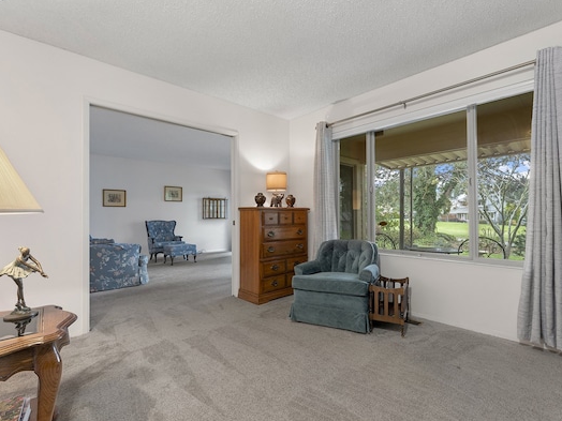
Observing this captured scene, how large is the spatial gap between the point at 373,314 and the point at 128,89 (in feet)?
10.8

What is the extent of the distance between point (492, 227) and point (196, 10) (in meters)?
3.05

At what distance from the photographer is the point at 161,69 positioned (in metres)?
3.13

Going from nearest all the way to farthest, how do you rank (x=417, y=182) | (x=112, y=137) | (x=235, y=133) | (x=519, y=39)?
(x=519, y=39), (x=417, y=182), (x=235, y=133), (x=112, y=137)

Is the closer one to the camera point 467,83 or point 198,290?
point 467,83

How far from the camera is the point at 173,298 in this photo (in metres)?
3.94

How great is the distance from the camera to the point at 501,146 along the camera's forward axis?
260 cm

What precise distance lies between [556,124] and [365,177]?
1.89 metres

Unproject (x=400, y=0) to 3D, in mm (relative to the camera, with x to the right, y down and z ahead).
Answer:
(829, -1448, 2017)

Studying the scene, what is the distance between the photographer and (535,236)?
2.15m

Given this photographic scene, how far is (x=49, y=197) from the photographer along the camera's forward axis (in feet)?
8.94

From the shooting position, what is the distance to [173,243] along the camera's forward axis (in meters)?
7.26

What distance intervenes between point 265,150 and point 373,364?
312 cm

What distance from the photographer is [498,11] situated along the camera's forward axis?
209cm

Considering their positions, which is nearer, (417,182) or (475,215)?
(475,215)

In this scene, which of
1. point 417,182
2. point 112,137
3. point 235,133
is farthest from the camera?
point 112,137

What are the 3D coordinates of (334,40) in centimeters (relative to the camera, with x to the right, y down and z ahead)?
(46, -144, 251)

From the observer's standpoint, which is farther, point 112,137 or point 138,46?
point 112,137

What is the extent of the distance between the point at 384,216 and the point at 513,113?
159 cm

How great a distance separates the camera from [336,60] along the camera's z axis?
9.30 ft

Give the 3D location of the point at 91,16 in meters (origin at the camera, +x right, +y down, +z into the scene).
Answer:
(-1.40, -1.44, 2.35)

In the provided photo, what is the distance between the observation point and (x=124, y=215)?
757cm

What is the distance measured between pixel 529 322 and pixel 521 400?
0.86 metres
